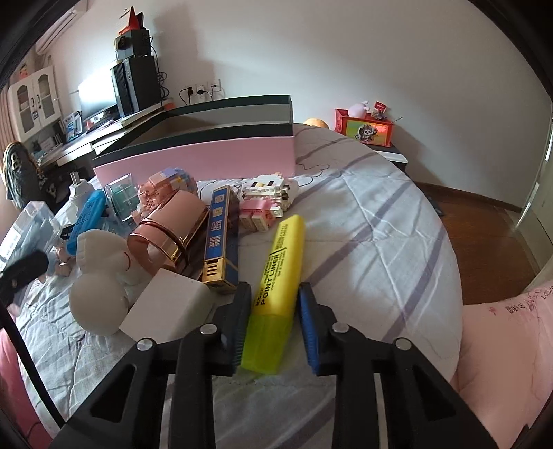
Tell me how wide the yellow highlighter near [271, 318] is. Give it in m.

0.020 m.

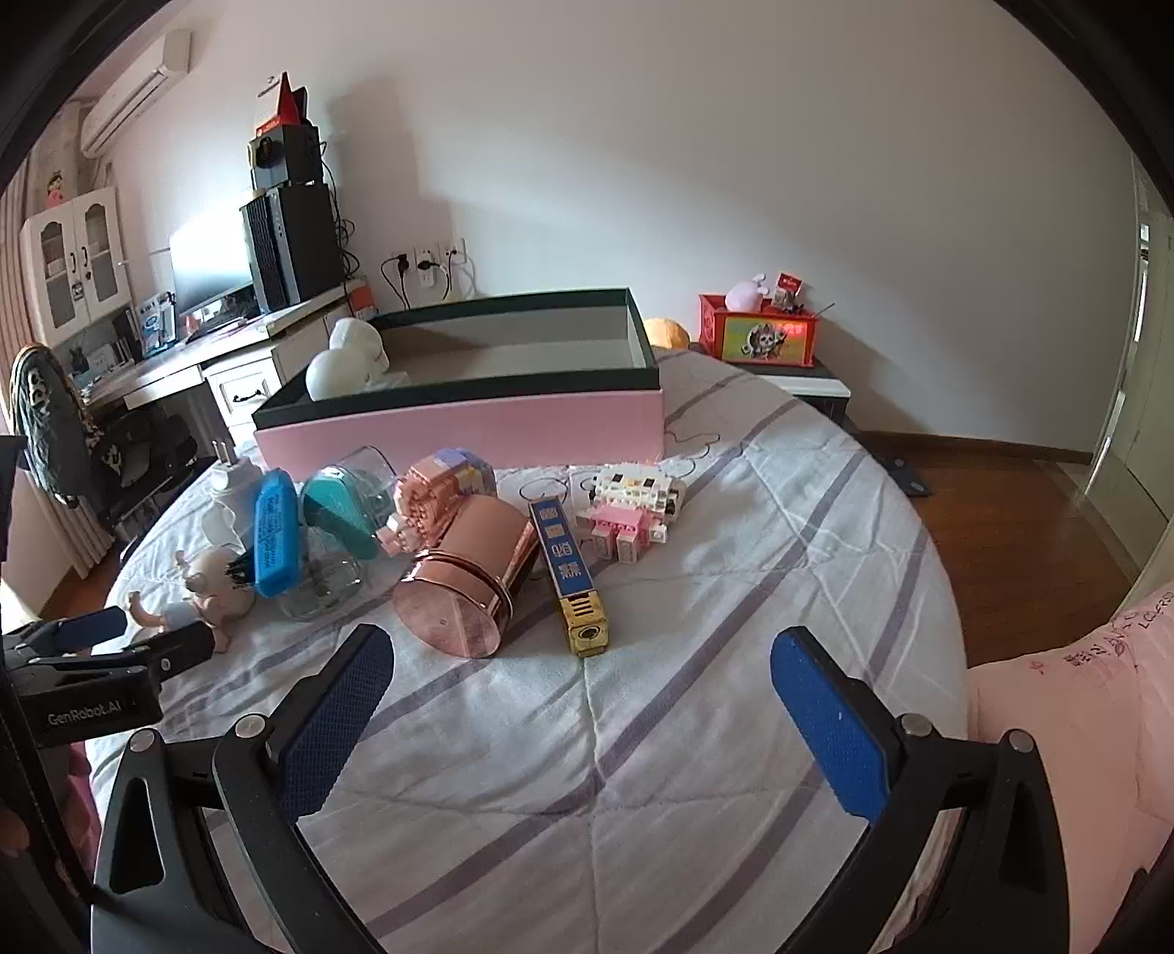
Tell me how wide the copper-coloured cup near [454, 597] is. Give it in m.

0.036 m.

